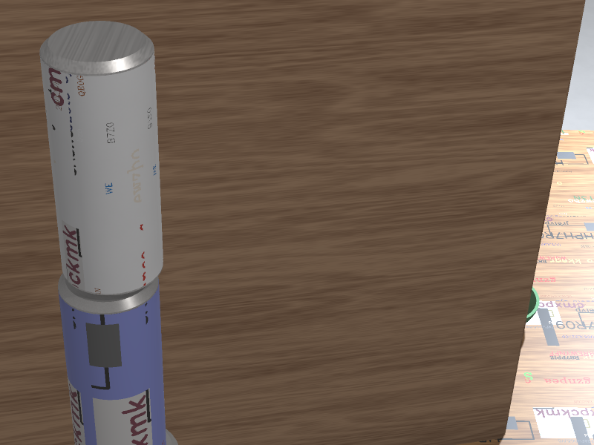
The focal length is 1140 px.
which of the can seen at (114, 366) and the surface at (249, 417) does the camera see from farther away The surface at (249, 417).
which of the surface at (94, 177) and the surface at (469, 216) does the camera see from farther away The surface at (469, 216).
which of the surface at (526, 341) and the surface at (185, 165) does the camera see from farther away The surface at (526, 341).
which of the surface at (151, 221) and the surface at (306, 269) does the camera see from farther away The surface at (306, 269).
How far off is the surface at (306, 269) from the can seen at (114, 366)? 9.6 inches.
